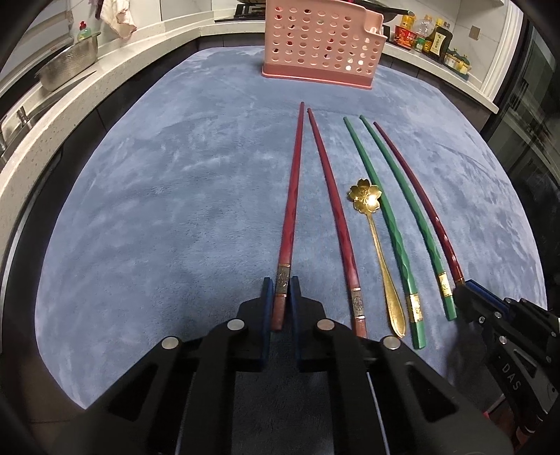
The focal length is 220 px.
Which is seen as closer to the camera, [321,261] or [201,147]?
[321,261]

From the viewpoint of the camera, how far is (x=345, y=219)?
0.493 ft

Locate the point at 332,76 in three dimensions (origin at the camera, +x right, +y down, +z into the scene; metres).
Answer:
(0.080, -0.233, 0.268)

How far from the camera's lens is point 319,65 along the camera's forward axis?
0.250 meters

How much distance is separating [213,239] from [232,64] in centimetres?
35.1

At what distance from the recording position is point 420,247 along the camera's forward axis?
0.145m

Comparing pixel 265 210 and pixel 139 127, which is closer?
pixel 265 210

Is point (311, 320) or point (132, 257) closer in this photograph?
point (311, 320)

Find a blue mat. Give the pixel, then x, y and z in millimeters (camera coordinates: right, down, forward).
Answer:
(157,209), at (-94, -13, 146)

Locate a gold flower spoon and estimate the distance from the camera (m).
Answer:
(376, 241), 0.145 m

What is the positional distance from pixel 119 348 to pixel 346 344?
139 millimetres

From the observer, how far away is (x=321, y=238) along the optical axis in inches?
5.65

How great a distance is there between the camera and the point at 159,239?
13.4cm

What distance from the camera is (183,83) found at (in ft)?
0.851

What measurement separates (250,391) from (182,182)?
0.515 feet

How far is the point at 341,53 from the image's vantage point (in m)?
0.230

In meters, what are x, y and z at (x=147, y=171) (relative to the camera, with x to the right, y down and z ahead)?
(-0.121, -0.051, 0.165)

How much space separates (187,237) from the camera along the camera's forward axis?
13.7 centimetres

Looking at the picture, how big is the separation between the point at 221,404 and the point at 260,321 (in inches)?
1.66

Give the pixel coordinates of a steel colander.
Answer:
(66, 64)
